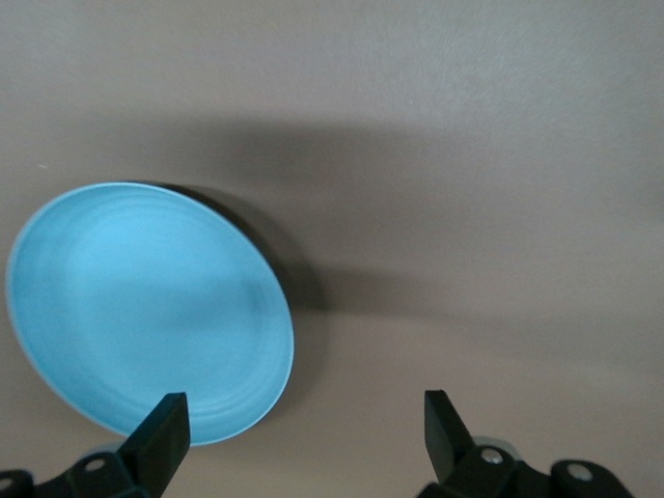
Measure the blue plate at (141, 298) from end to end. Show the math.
True span ≈ 20.3 cm
Endpoints: (29, 222), (273, 405)
Span in pixels = √((273 - 29)² + (405 - 222)²) = 305 px
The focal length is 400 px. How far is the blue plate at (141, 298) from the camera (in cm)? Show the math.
Depth = focal length · true span / span in pixels = 400 · 20.3 / 305 = 26.6 cm
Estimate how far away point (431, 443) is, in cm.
13.8
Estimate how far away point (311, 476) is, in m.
0.32
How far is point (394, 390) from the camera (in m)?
0.29
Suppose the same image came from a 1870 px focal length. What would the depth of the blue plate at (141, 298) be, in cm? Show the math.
Depth = focal length · true span / span in pixels = 1870 · 20.3 / 305 = 124.5 cm
